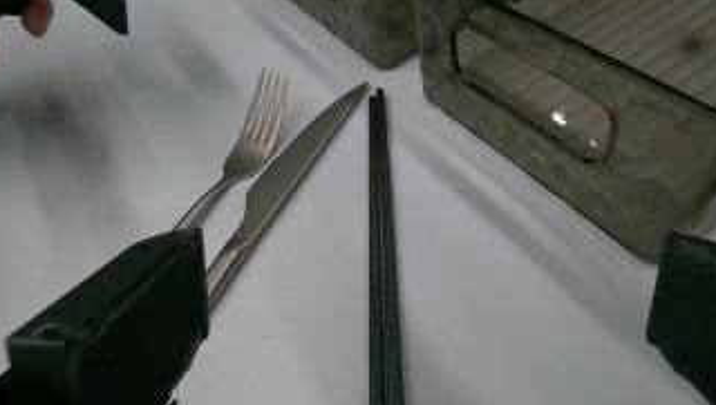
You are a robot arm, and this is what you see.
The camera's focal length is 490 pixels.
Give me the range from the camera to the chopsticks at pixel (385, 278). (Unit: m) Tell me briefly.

Seen from the camera, the chopsticks at pixel (385, 278) lies at a depth of 0.200 m.

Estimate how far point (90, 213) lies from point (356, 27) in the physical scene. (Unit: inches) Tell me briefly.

Between point (356, 27) and point (90, 213), the distance is 7.0 in.

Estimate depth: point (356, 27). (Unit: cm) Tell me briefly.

From the viewpoint of this photo, point (356, 27) is 28.5 cm away.

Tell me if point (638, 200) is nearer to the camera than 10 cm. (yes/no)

no

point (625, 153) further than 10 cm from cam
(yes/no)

yes

